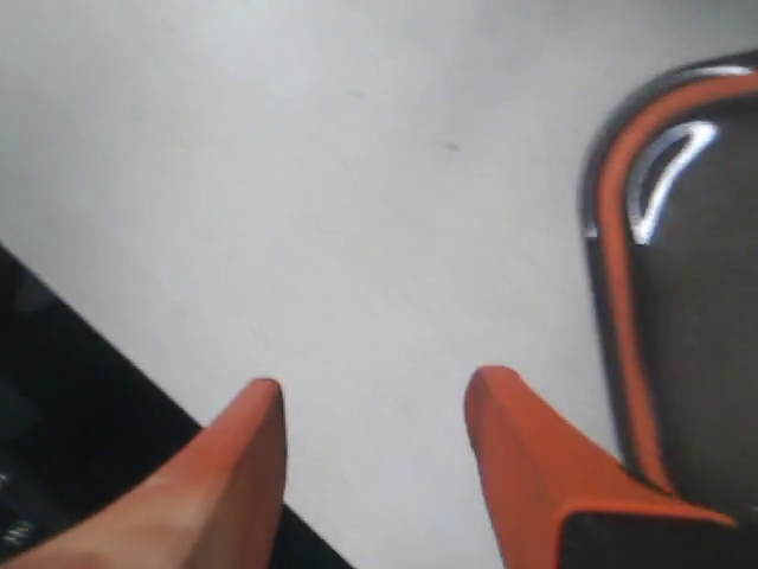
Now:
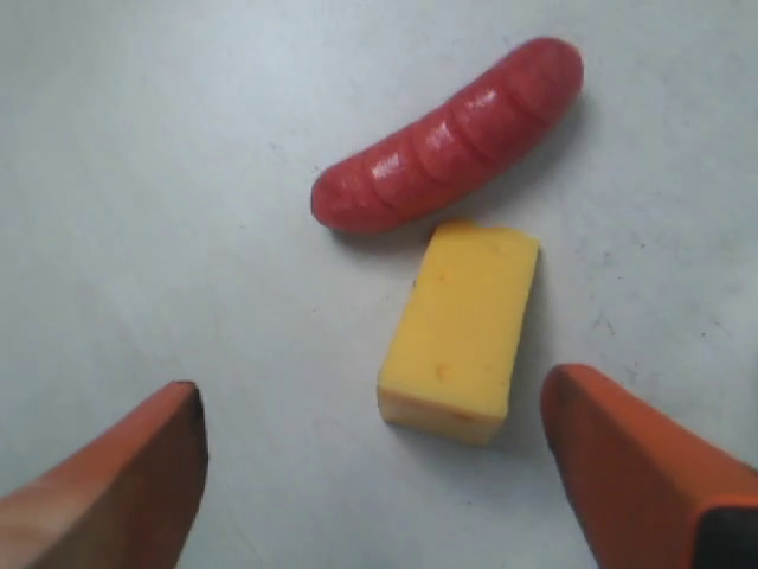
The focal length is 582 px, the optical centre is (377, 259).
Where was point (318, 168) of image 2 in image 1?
out of view
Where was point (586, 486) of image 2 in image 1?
on the gripper
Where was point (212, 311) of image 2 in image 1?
out of view
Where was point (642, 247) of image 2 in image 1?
out of view
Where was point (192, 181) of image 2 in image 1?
out of view
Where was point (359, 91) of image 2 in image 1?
out of view
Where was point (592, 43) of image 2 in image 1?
out of view
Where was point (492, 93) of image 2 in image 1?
out of view
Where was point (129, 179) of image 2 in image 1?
out of view
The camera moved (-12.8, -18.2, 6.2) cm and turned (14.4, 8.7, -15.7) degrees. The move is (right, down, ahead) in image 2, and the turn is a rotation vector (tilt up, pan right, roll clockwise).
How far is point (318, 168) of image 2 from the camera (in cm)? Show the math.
Match in image 1: out of view, so can't triangulate
Depth ≈ 21.0 cm
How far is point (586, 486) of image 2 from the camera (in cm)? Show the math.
Match in image 1: it moves with the camera, so can't triangulate
Depth ≈ 10.7 cm
